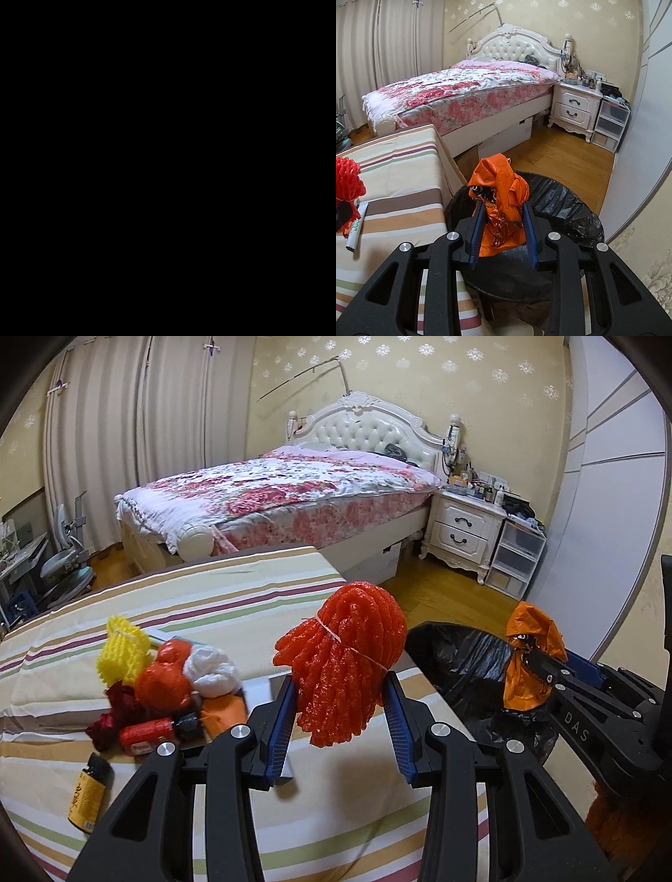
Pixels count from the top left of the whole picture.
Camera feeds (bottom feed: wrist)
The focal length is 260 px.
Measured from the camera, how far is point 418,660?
0.395 metres

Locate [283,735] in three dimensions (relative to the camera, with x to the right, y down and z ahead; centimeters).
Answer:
(-2.0, 4.1, 8.3)

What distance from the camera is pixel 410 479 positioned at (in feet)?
4.307

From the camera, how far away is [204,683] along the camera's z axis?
0.535 ft

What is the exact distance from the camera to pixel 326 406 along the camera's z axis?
1947 millimetres

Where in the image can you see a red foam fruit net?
(343, 655)

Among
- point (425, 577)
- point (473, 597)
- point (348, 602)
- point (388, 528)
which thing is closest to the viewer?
point (348, 602)

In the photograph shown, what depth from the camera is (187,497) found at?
69.6cm

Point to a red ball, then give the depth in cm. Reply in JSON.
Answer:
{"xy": [162, 683], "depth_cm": 14.7}

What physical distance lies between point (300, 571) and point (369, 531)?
0.891m

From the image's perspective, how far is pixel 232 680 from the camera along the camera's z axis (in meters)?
0.179

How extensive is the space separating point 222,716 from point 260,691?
0.040 meters

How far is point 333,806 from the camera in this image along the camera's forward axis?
13.1 cm

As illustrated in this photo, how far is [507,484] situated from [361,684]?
2200 millimetres

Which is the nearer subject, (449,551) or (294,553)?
(294,553)

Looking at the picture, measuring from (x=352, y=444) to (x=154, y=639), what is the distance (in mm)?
2457

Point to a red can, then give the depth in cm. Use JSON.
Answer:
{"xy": [148, 733], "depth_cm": 13.2}

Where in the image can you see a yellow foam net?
(122, 649)

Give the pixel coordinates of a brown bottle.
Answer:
[89,798]

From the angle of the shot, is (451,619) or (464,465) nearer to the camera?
(451,619)

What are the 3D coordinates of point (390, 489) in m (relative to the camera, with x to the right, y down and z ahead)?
(0.249, -0.630, 1.134)

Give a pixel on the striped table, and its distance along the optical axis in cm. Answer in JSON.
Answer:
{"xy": [260, 605], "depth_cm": 28.6}

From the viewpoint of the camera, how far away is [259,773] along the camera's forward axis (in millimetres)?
61
